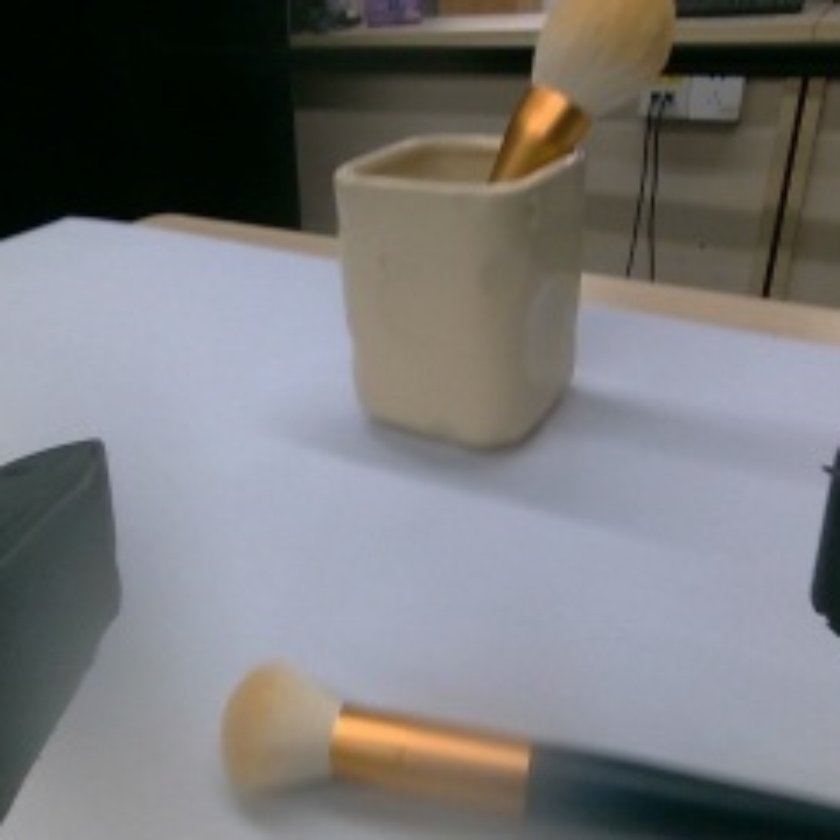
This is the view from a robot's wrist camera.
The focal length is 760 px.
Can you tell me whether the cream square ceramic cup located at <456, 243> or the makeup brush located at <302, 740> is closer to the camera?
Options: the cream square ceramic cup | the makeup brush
the makeup brush

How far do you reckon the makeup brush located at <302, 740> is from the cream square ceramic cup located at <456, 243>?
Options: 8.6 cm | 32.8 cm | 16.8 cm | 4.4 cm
16.8 cm

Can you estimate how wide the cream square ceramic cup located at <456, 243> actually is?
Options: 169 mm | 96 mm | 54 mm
96 mm

